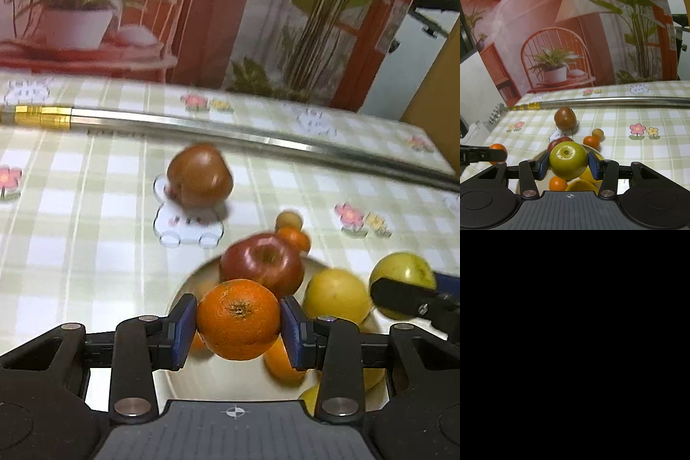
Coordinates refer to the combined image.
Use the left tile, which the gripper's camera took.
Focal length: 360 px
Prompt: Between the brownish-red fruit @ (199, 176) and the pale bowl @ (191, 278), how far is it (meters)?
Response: 0.103 m

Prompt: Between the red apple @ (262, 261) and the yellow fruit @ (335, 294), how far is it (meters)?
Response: 0.068 m

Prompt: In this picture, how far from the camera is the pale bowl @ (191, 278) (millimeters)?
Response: 286 mm

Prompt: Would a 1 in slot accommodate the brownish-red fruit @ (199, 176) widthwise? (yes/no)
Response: No

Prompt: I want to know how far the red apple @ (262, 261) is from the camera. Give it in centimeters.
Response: 27.7 cm

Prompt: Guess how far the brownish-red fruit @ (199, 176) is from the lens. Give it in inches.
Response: 13.3 in

